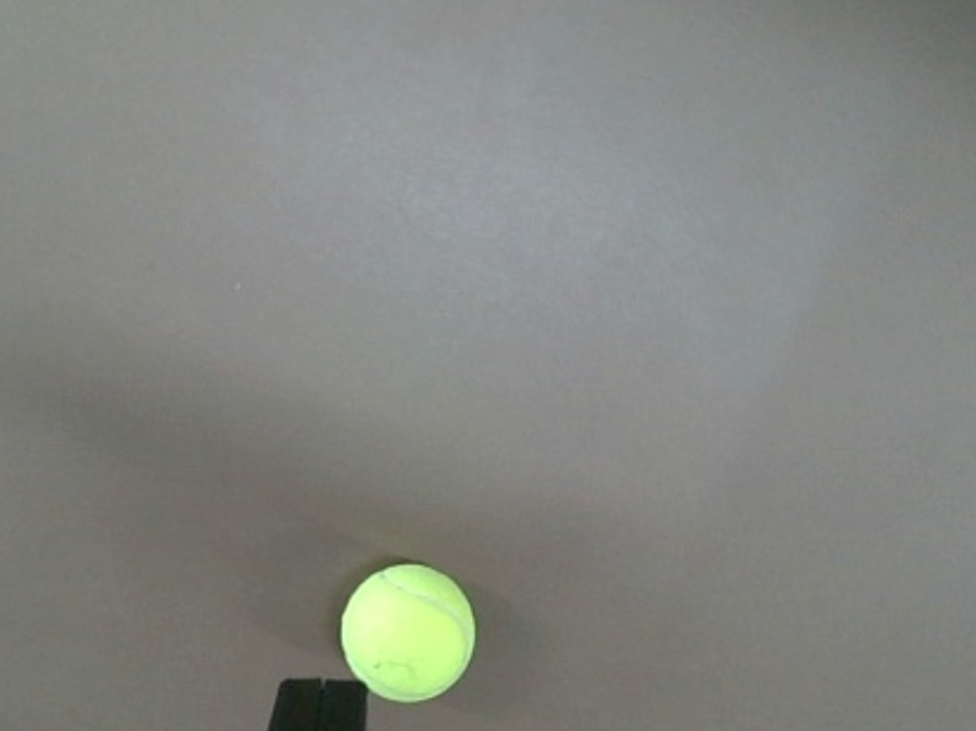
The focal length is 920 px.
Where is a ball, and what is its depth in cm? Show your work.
Location: (407, 630)
Edges: (348, 603), (469, 664)
Apparent size = √((469 − 348)² + (664 − 603)²) = 136 px
Actual size ≈ 6.6 cm
Depth = focal length × actual size ÷ apparent size = 920 × 6.6 ÷ 136 = 44.6 cm
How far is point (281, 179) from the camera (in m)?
0.431
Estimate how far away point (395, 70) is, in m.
0.423
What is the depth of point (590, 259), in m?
0.433
